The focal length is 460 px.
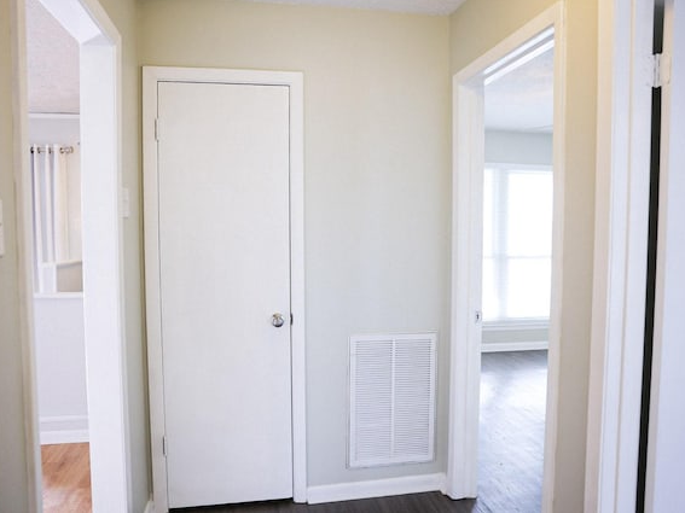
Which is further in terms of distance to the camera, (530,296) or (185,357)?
(530,296)

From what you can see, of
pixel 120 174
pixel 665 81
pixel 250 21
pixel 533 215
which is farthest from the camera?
pixel 533 215

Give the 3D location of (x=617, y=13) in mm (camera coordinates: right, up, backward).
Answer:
(768, 677, -1257)

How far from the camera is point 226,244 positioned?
2.24 meters

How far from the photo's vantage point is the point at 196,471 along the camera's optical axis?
2.29 meters

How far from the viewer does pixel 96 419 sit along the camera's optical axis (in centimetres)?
180

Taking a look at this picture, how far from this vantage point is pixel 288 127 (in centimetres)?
225

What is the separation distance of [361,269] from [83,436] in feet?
7.72

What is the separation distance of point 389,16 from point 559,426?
202 centimetres

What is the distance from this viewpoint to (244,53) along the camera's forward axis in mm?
2214

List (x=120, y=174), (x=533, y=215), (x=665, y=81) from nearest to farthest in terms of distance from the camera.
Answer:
(x=665, y=81)
(x=120, y=174)
(x=533, y=215)

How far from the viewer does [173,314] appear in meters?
2.23

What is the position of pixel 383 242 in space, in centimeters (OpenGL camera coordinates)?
(22, 8, -238)

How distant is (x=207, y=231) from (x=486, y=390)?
3041 mm

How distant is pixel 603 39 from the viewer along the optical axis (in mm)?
1295

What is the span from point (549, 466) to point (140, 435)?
1745 mm

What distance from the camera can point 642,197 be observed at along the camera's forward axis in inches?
50.0

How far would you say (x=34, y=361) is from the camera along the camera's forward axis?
105 cm

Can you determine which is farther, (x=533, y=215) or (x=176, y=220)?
(x=533, y=215)

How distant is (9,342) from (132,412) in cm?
115

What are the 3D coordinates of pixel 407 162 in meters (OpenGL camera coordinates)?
(0.34, 0.49, -2.37)

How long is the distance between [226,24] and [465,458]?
249cm

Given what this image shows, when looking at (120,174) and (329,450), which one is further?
(329,450)
